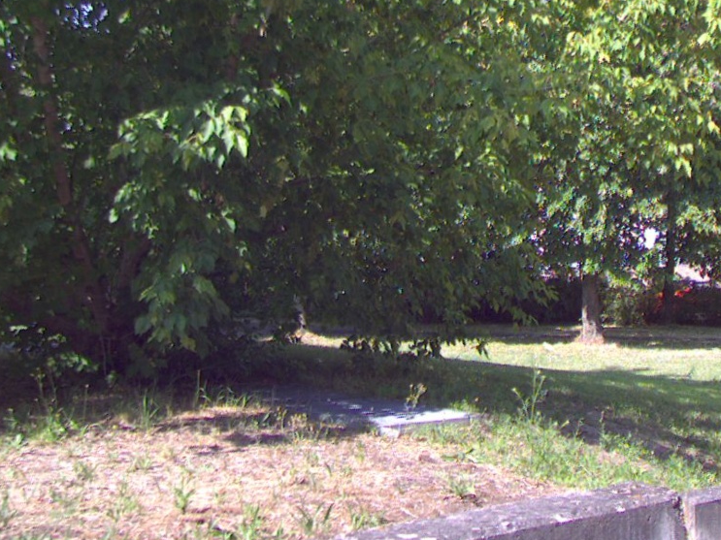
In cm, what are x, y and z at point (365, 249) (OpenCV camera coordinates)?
(3, -14, 675)

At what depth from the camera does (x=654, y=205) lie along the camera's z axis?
18.3 metres

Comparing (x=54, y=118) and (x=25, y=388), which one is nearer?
(x=54, y=118)

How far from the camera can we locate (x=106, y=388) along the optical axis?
20.5ft

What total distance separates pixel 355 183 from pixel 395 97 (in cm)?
78

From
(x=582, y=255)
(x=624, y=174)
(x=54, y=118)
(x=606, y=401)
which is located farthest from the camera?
(x=582, y=255)

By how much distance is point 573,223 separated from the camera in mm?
18641

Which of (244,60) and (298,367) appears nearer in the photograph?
(244,60)

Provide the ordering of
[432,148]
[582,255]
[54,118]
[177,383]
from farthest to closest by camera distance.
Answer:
[582,255]
[177,383]
[432,148]
[54,118]

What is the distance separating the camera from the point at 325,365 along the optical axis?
7.83 meters

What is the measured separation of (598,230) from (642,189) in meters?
1.10

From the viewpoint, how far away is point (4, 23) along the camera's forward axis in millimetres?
4591

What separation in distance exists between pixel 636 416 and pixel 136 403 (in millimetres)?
3460

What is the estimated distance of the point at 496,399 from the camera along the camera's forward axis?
241 inches

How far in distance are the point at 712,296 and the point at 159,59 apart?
2564 cm

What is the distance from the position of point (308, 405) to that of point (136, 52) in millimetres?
2089

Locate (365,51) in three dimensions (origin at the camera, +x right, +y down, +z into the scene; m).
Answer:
(0.02, -0.97, 4.48)

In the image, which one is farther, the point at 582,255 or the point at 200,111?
the point at 582,255

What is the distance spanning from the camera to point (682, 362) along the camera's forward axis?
16267mm

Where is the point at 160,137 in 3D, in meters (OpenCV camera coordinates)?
(-0.93, -0.59, 4.45)

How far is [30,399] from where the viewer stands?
569cm

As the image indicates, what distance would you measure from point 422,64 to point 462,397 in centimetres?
240

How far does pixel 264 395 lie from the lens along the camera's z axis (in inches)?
232
